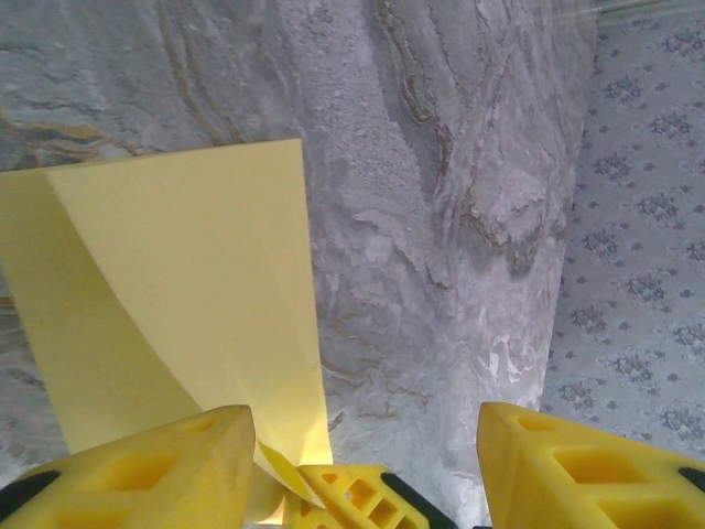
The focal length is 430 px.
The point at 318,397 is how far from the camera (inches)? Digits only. 8.0
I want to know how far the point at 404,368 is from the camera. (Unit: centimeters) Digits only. 26.7
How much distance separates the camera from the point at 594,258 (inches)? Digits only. 25.5
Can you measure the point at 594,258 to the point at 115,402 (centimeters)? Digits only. 67.8
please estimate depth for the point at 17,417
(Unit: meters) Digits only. 0.108
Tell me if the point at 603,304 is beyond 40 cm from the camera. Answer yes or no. Yes
